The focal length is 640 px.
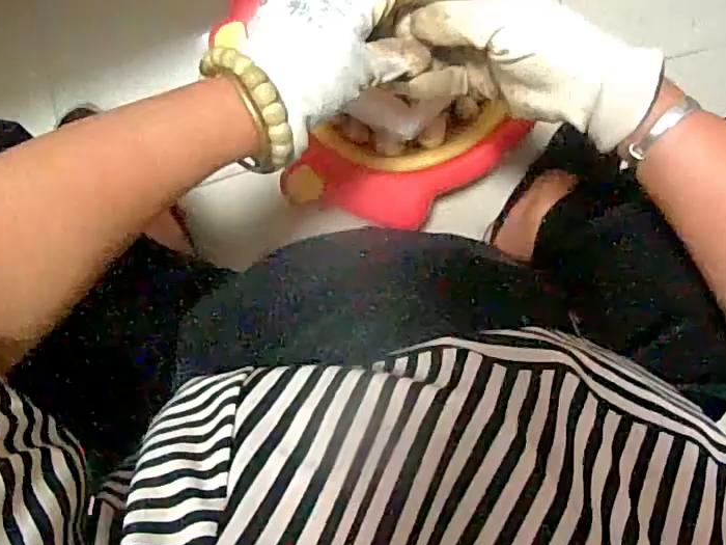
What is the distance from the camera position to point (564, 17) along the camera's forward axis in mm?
335

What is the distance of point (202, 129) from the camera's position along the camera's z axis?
303mm

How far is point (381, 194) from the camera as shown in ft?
2.063

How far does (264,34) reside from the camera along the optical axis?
13.29 inches

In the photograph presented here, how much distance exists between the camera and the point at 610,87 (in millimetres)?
334

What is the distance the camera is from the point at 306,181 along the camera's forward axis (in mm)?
628

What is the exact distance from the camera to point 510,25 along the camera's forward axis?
0.338 metres

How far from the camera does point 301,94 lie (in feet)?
1.074
